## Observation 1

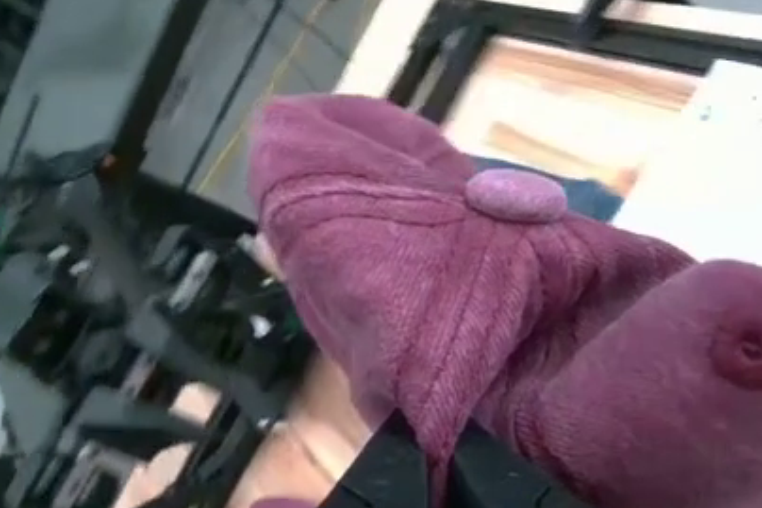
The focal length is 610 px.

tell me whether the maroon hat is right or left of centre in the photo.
right
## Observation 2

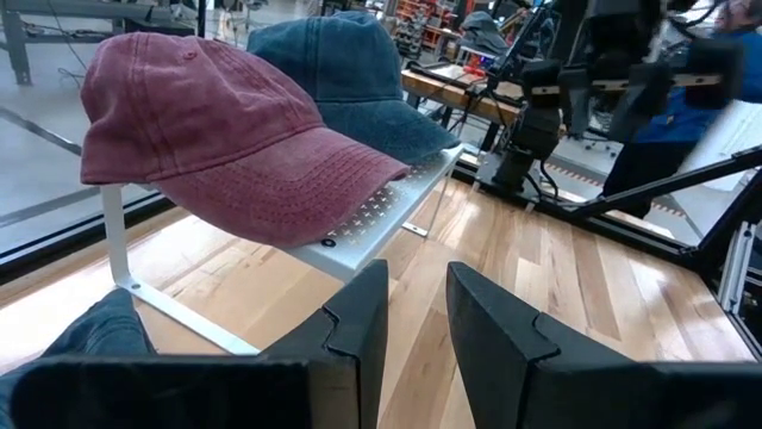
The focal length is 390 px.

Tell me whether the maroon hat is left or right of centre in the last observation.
left
